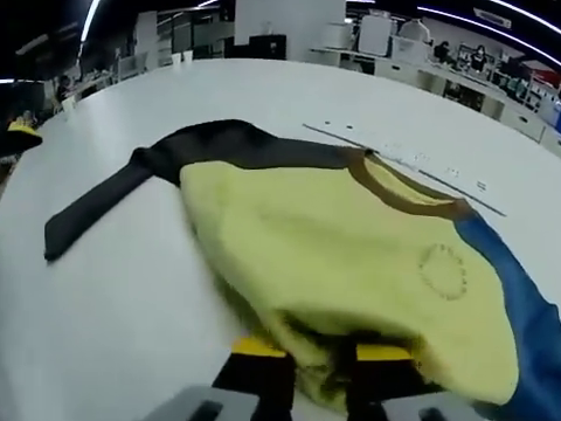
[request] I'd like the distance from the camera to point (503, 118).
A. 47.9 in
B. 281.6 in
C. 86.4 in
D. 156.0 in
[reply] A.
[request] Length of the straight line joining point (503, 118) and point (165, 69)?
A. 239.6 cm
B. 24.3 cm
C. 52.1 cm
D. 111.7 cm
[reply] A.
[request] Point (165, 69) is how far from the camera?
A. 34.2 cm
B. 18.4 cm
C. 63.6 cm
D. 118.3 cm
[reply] D.
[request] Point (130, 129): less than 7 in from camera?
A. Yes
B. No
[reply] B.
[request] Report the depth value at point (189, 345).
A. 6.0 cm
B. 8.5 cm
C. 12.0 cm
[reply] C.
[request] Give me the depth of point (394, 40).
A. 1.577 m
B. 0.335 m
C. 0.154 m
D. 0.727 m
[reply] A.
